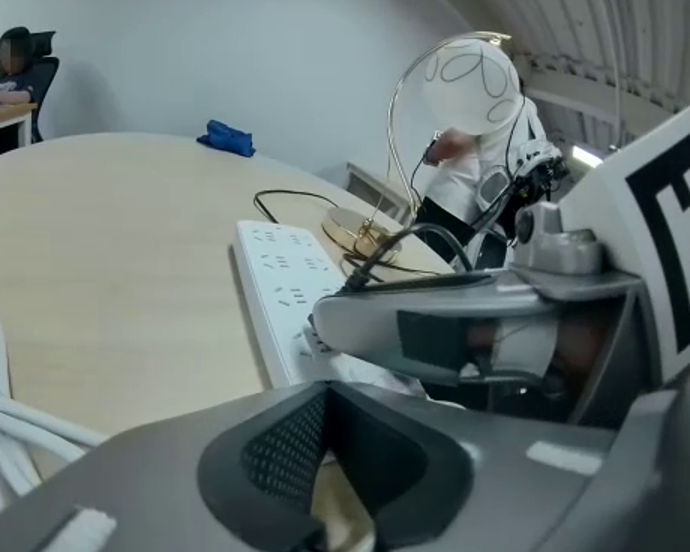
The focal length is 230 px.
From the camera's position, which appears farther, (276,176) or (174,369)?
(276,176)

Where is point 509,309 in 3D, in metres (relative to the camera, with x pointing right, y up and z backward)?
(0.056, -0.011, -0.068)

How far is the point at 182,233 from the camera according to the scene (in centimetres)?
19.4

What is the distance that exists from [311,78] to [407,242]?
1.51 metres

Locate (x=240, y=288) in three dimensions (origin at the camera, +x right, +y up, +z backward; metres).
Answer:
(-0.086, -0.011, -0.176)

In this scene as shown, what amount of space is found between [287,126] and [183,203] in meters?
1.54

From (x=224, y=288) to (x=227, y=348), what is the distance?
0.06 meters

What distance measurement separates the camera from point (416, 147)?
1856mm

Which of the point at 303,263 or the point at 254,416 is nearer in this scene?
the point at 254,416

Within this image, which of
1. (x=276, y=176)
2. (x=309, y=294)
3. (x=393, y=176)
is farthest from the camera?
(x=393, y=176)

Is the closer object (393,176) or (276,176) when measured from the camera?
(276,176)

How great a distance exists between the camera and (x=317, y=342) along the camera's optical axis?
137mm

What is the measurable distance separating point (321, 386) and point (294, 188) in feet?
1.57

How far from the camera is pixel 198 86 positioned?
986 mm

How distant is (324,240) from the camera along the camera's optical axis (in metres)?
0.33

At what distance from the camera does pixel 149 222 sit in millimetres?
181

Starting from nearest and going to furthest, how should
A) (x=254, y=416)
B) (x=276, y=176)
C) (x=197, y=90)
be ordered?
(x=254, y=416), (x=276, y=176), (x=197, y=90)

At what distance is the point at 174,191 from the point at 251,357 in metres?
0.27

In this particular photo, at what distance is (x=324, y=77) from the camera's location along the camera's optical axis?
1276 millimetres

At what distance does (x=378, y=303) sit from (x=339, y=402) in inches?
1.91

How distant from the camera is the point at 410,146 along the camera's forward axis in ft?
6.00

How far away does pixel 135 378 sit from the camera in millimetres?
85

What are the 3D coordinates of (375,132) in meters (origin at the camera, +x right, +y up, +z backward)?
(0.268, 1.205, -1.713)
